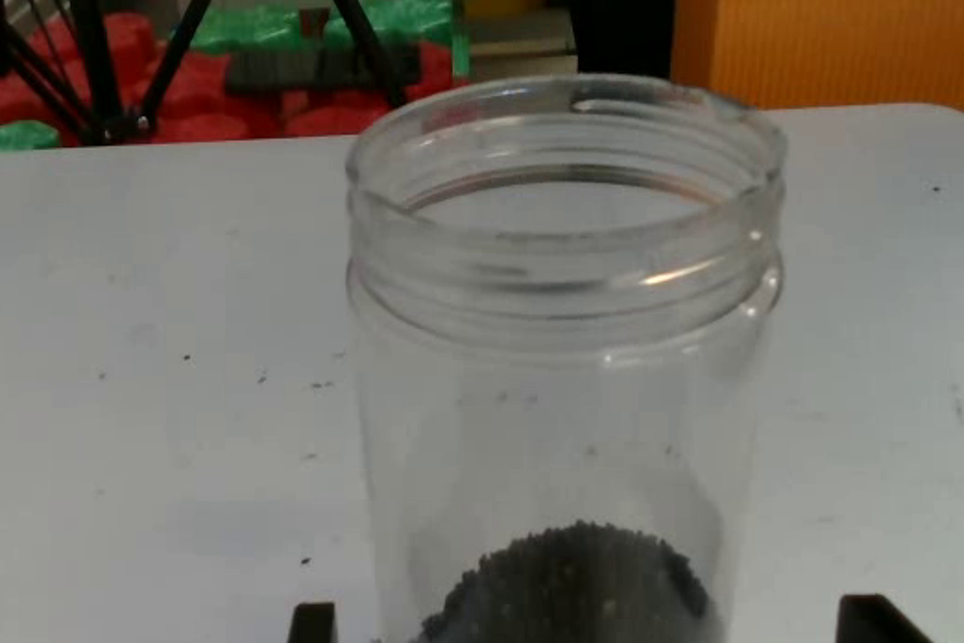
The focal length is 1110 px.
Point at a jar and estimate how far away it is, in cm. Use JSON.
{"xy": [564, 266], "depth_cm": 13.9}
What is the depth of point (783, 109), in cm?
66.8
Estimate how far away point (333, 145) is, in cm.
68.1
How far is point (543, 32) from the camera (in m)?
2.639
